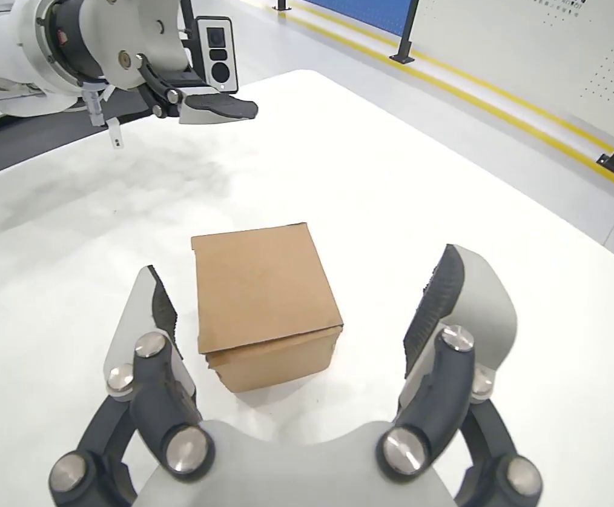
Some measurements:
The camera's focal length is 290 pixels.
The camera sees point <524, 88> at a depth of 1553 millimetres.
The range from the camera to point <76, 441> is 203 millimetres.
The distance from the camera to point <574, 10> is 1192 millimetres.
From point <335, 412> to point <367, 55> it is 2532 millimetres.
Point <112, 132> lies at roughly 275 millimetres from the camera.
Point <335, 412> has a depth from the camera of 223 millimetres.
The photo places point <367, 55> at a depth of 2110 millimetres.
